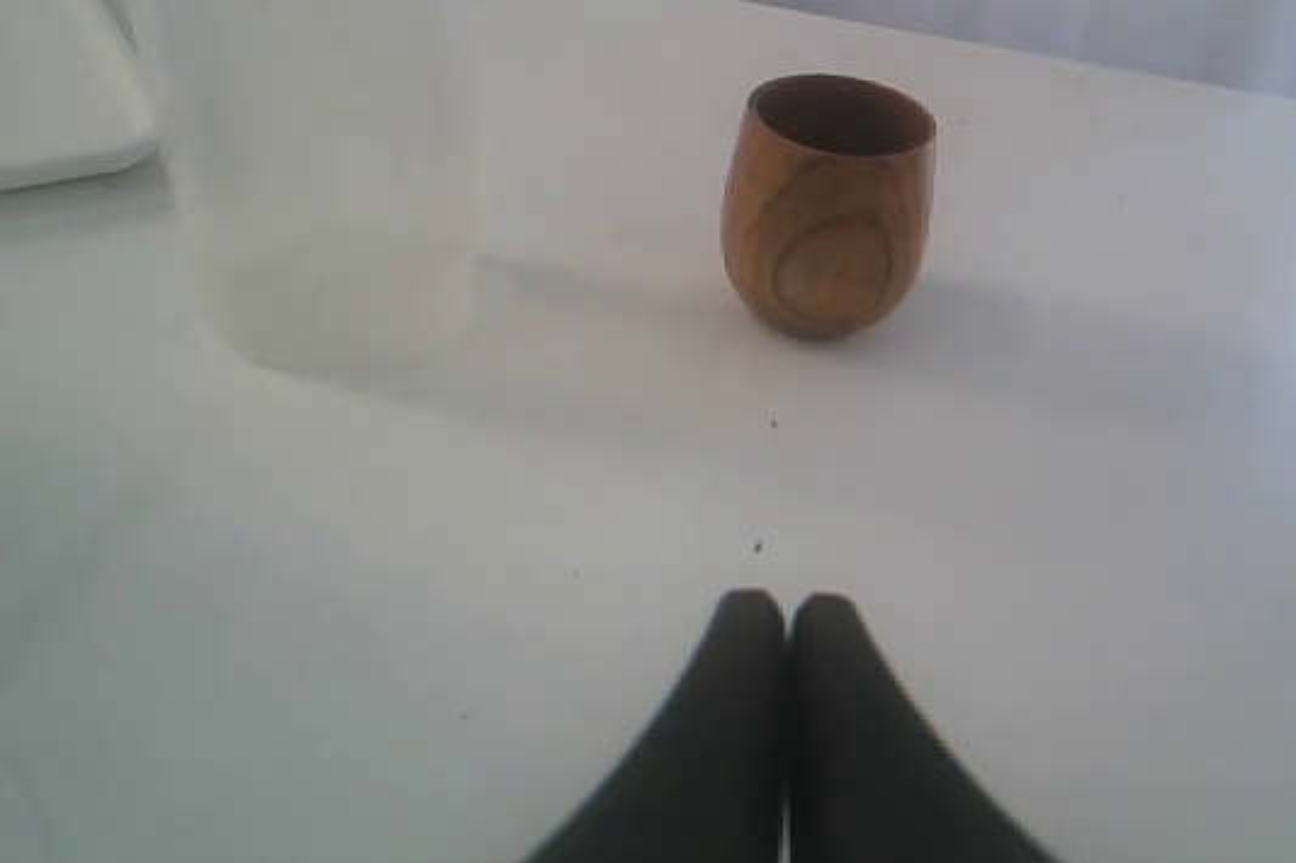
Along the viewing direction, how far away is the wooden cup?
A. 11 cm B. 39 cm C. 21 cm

B

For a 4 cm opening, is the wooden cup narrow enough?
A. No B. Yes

A

